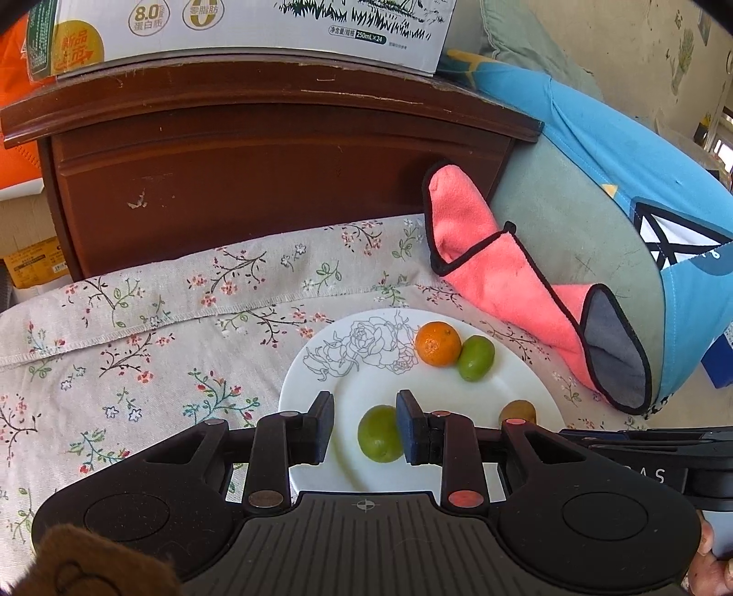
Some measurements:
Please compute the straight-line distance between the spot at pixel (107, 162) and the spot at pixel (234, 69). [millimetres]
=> 103
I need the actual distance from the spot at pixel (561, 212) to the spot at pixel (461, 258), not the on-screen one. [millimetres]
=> 139
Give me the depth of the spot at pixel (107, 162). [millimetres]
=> 160
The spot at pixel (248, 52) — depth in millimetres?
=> 187
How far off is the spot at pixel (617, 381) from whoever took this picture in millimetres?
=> 276
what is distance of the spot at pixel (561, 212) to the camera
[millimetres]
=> 326
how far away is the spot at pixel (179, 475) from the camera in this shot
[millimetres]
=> 64
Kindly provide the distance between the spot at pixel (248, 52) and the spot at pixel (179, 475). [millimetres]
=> 268
